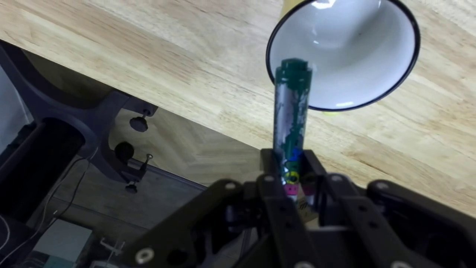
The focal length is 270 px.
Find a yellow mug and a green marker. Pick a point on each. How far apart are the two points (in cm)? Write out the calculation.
Yellow mug: pixel (358, 67), depth ≈ 22.8 cm
Green marker: pixel (291, 108), depth ≈ 14.0 cm
Difference across the image ≈ 8.5 cm
Depth difference = 22.8 − 14.0 = 8.8 cm
Straight-line distance = √(difference across the image² + depth difference²) = √(8.5² + 8.8²) = 12.2 cm
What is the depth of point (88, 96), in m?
1.540
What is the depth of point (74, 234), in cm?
330.3
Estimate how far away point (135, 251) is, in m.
0.083
